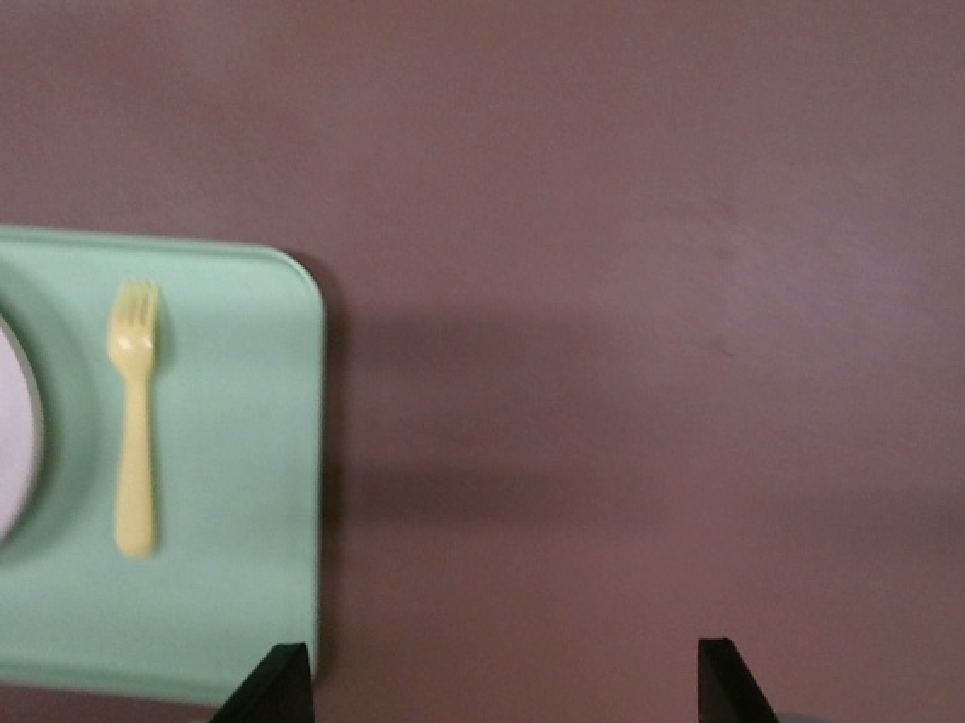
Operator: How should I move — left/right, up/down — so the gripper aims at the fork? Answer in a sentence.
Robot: Getting the TCP in line with the fork takes 226 millimetres left and 31 millimetres up.
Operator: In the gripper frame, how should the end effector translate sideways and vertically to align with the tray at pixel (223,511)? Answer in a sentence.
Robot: Aligning the claw with the tray at pixel (223,511) in the gripper's own frame takes 178 millimetres left and 25 millimetres down.
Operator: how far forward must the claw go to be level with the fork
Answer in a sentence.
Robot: Along the tool axis, the fork sits beyond the tool tip by 219 millimetres.
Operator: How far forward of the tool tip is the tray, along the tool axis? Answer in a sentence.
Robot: The forward distance from the fingertips along the tool axis to the tray is 221 millimetres.
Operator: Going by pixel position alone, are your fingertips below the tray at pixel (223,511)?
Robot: Yes.
